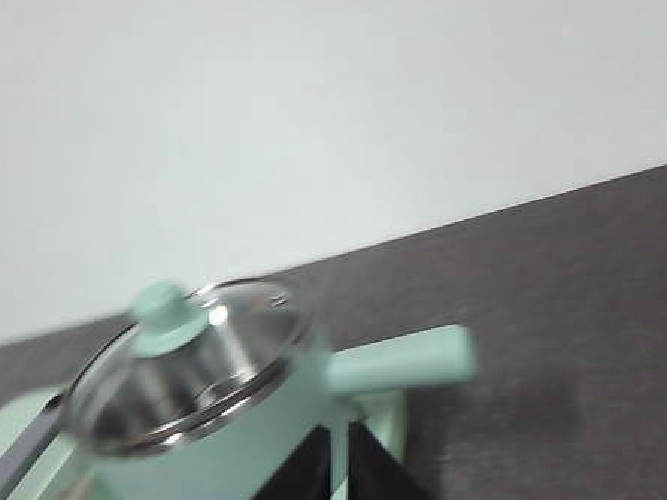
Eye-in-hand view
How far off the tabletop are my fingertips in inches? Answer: roughly 9.3 inches
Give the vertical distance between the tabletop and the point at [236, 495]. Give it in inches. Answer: roughly 3.6 inches
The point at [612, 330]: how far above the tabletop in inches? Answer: roughly 0.0 inches
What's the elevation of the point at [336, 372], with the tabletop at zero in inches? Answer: roughly 4.5 inches
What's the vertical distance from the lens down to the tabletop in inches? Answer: roughly 12.3 inches
